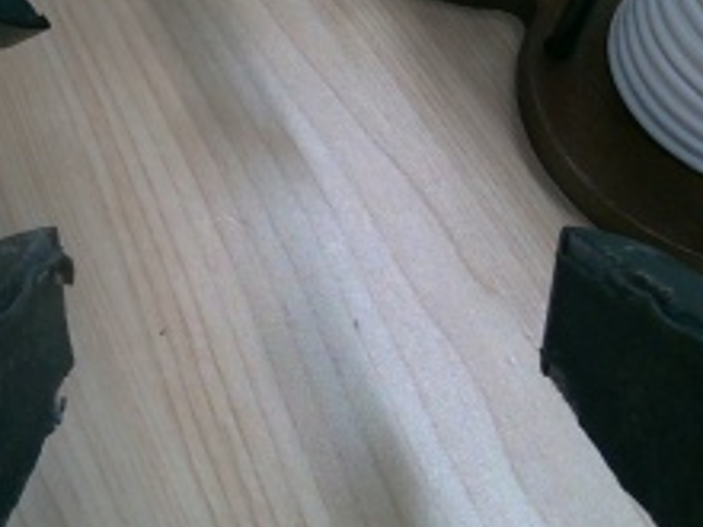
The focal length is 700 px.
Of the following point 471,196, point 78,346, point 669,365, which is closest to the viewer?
point 669,365

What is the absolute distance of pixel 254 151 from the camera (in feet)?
0.61

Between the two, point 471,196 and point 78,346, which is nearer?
point 78,346

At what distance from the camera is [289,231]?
0.586 ft

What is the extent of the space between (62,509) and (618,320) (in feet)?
0.40

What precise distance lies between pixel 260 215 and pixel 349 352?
4.2 cm

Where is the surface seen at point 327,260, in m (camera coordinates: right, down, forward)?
(-0.007, -0.001, 0.177)

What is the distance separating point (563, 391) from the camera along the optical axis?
102 mm

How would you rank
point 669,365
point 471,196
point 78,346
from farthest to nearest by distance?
point 471,196 > point 78,346 > point 669,365

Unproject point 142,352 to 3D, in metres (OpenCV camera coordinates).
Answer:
(-0.051, 0.022, 0.163)

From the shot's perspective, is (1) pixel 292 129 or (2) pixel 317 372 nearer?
(2) pixel 317 372

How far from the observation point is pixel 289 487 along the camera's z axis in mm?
156

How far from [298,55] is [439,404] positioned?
10.5cm

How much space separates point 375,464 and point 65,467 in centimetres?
7.0

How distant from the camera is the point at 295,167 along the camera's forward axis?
0.609 feet

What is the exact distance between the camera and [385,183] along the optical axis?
7.34 inches

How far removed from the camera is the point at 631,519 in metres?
0.16

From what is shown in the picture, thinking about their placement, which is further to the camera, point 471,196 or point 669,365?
point 471,196

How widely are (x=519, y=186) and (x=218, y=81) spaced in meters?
0.09

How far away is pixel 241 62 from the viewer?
0.20m

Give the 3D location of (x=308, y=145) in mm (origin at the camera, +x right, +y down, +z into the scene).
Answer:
(-12, -32, 189)

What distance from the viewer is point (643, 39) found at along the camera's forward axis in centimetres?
17.6

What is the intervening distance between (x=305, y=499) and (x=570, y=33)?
133 millimetres
